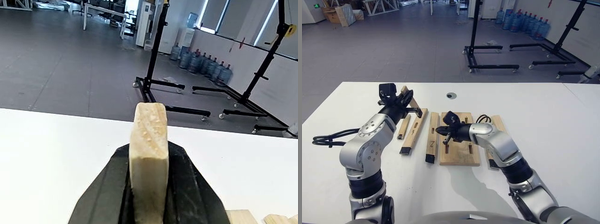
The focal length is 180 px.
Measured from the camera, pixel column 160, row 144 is 65mm away.
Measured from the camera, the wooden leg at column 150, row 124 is 76mm away.
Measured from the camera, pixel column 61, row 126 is 414mm away.
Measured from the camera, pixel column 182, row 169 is 67mm away.
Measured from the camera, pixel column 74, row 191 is 281mm away.
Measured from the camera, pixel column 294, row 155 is 554mm away.
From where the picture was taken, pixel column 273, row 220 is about 291mm away.
